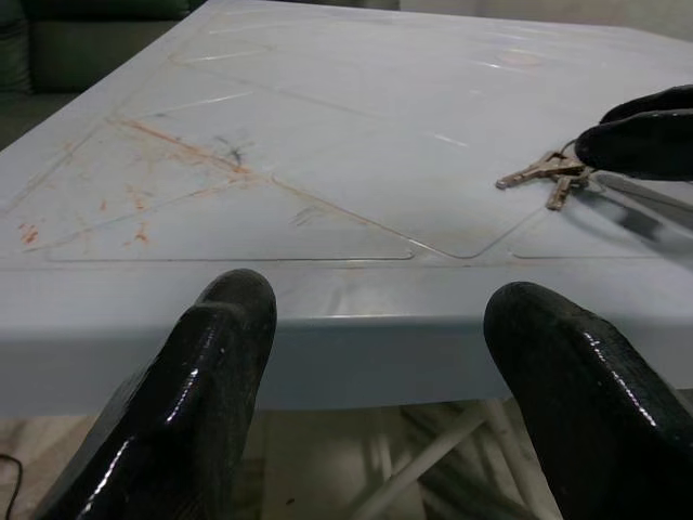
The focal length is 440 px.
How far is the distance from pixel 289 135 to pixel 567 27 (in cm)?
67.2

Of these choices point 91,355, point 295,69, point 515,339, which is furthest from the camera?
point 295,69

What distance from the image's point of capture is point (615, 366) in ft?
0.213

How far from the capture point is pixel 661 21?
2.860ft

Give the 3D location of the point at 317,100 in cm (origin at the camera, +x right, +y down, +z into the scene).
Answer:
(-2.3, -11.7, 32.3)

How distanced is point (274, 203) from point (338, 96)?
6.54 inches

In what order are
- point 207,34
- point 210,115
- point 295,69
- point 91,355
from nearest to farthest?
point 91,355
point 210,115
point 295,69
point 207,34

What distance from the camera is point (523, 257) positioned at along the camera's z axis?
173mm

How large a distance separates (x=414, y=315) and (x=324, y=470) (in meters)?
0.795

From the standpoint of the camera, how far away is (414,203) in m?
0.204

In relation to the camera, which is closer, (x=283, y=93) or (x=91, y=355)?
(x=91, y=355)

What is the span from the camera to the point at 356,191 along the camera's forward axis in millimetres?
210

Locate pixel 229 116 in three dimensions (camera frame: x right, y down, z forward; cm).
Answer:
(-7.7, -9.3, 28.5)

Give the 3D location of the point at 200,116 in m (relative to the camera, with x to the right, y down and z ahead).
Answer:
(-0.095, -0.092, 0.282)

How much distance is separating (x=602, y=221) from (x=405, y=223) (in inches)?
3.56

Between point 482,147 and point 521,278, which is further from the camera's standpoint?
point 482,147

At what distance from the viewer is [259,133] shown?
0.860ft

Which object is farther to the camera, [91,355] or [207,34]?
[207,34]

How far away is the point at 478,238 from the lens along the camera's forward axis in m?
0.183

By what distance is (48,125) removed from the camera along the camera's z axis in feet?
0.845

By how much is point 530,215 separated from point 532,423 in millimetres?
136

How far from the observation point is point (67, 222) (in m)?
0.177

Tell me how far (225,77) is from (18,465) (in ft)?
2.896
